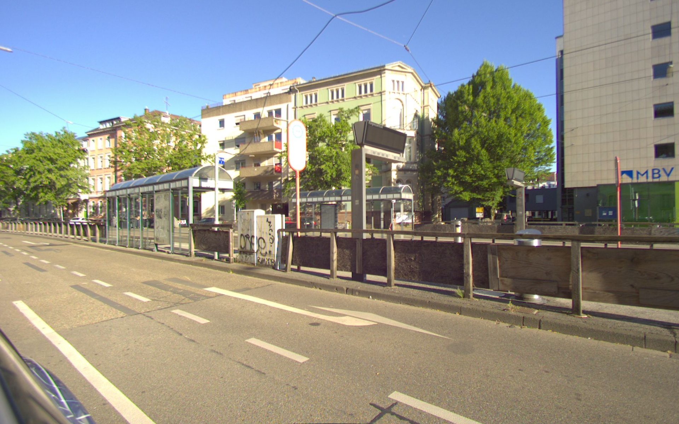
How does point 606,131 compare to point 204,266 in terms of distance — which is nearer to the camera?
point 204,266

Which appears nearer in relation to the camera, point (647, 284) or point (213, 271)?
point (647, 284)

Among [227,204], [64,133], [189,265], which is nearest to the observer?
[189,265]

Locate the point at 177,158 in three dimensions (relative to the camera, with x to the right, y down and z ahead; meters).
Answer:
(-19.68, -6.37, 44.34)

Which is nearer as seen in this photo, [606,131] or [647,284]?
[647,284]

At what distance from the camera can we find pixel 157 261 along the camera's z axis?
1166 centimetres

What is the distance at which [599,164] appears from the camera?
3203cm

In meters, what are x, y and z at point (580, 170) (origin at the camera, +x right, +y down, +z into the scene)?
(23.02, -3.71, 32.97)

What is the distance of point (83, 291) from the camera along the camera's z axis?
6930mm

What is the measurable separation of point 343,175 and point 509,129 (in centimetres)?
1342

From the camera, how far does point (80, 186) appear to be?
53.8 m

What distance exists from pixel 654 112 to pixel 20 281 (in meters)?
41.6

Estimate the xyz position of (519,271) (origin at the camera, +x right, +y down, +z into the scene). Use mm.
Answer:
(2678, 855, 5107)

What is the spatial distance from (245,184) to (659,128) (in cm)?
4091

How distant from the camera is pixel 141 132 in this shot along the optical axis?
41.6 meters

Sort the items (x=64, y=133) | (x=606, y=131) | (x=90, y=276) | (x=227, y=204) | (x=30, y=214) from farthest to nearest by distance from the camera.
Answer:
1. (x=30, y=214)
2. (x=64, y=133)
3. (x=227, y=204)
4. (x=606, y=131)
5. (x=90, y=276)

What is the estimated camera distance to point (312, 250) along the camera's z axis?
7.86 m

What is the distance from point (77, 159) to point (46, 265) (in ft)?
186

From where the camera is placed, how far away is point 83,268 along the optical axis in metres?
10.3

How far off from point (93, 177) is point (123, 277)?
63012 millimetres

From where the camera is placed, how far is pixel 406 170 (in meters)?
34.6

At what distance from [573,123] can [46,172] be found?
67.1 m

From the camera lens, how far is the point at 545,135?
30.8 metres
